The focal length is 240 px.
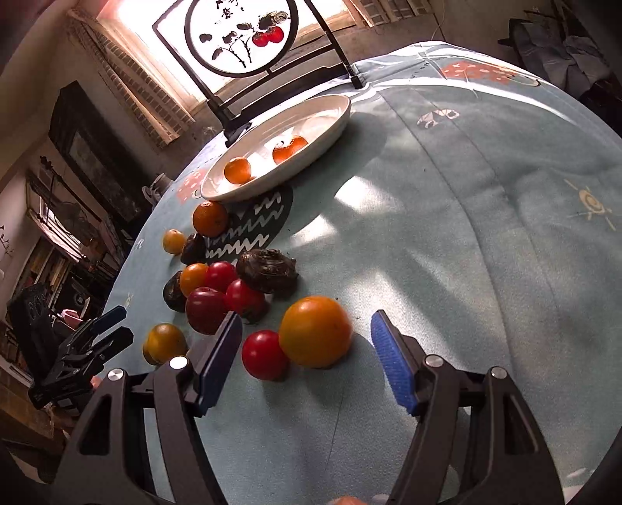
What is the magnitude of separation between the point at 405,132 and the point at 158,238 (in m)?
0.460

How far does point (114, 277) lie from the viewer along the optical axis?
8.106 ft

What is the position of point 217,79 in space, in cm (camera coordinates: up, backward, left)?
(91.3, -94.3, 47.6)

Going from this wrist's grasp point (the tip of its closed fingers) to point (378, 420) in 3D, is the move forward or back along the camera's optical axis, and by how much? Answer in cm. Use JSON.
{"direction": "back", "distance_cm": 4.0}

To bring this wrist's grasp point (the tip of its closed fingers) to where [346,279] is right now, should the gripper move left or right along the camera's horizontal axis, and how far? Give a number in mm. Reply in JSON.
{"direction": "right", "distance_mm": 24}

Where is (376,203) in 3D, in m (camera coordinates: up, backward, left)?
(0.038, -0.176, -0.052)

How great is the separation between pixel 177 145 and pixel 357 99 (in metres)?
1.373

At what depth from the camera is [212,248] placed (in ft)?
0.925

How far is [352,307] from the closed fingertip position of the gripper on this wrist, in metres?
0.027

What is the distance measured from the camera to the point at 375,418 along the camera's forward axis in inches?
3.56

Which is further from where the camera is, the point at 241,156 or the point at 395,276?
the point at 241,156

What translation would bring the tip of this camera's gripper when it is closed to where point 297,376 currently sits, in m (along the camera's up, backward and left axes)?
(-0.036, 0.001, 0.007)

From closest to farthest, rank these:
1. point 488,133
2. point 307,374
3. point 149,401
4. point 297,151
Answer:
point 149,401
point 307,374
point 488,133
point 297,151

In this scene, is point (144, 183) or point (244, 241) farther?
point (144, 183)

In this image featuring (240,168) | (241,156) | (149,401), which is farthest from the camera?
(241,156)

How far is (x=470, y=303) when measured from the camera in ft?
0.321

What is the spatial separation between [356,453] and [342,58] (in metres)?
0.611

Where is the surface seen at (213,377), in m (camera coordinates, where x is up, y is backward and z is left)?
(-0.046, -0.074, 0.035)

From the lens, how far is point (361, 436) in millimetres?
87

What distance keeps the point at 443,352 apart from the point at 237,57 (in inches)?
26.27

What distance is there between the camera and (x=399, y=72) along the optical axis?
0.337 m

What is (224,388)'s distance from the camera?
148mm

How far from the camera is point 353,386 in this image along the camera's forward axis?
10.8cm

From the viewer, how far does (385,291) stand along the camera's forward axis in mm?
131

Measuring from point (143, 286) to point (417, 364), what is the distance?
1.371 ft

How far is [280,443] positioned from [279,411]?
0.021 m

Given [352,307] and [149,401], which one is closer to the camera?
[149,401]
